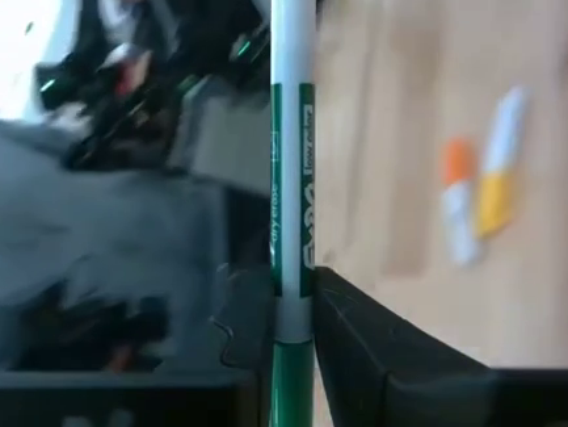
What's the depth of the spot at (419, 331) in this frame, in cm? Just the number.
7.2
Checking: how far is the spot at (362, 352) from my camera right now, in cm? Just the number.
6.9
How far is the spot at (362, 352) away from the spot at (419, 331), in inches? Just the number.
0.4
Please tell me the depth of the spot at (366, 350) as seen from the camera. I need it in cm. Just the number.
6.7
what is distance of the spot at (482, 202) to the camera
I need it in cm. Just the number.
26.6
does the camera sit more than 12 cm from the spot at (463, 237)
yep
